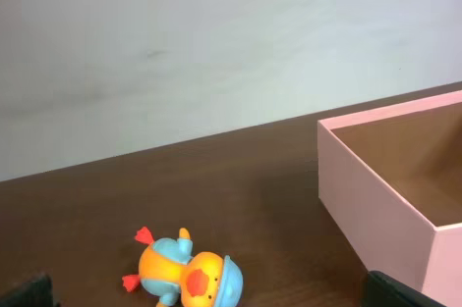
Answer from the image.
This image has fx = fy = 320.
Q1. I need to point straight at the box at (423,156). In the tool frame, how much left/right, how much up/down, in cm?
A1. To line the gripper up with the box at (423,156) in its own frame, it should move 24 cm to the right and 7 cm down.

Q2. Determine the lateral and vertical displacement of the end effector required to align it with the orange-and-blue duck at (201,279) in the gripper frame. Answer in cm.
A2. Shift 1 cm to the left and 12 cm down.

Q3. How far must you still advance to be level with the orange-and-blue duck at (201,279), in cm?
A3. About 13 cm.

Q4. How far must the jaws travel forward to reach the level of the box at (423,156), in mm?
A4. 267 mm in the pointing direction.

